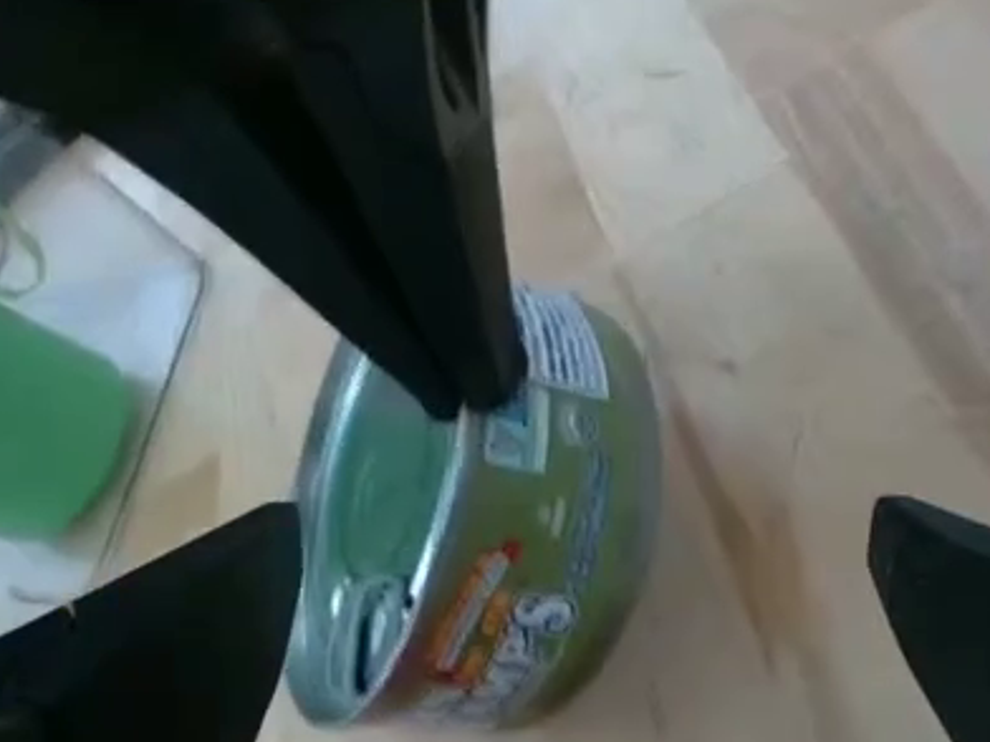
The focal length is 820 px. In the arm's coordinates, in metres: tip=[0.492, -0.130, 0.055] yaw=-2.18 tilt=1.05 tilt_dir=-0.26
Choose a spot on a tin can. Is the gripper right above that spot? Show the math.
Tin can: at (478, 516)
Going straight down, the gripper lands at: (725, 640)
Error right in the picture ~ -0.014 m
Error up in the picture ~ 0.003 m
Picture right, in the arm's axes = (cos(yaw), sin(yaw)) = (cos(-2.18), sin(-2.18)) = (-0.572, -0.820)
Picture up, in the arm's axes = (-sin(yaw), cos(yaw)) = (0.820, -0.572)
Move = error right * picture right + error up * picture up = -0.014 * (-0.572, -0.820) + 0.003 * (0.820, -0.572) = (0.010, 0.010) m
New position = tip + move = (0.492, -0.130) + (0.010, 0.010) = (0.502, -0.120) m
Distance to move = sqrt(0.010**2 + 0.010**2) = 0.014 m
Lined up (within 0.02 m)? 0.014 < 0.02, so yes
